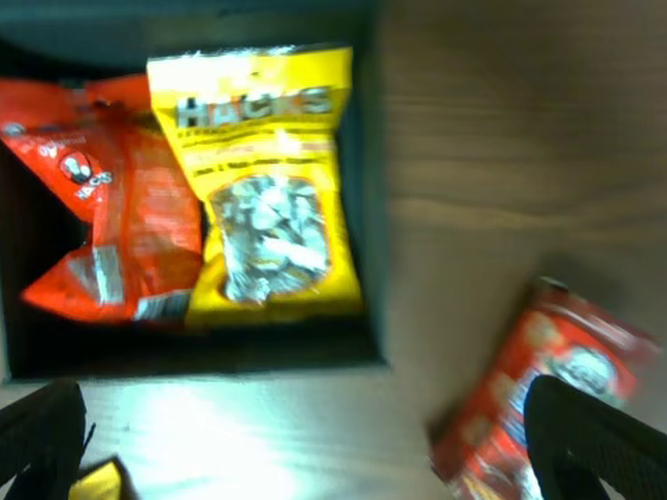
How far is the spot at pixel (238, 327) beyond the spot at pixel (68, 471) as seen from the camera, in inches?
7.7 inches
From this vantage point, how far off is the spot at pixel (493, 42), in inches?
11.9 inches
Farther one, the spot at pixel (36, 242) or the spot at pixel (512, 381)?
The spot at pixel (512, 381)
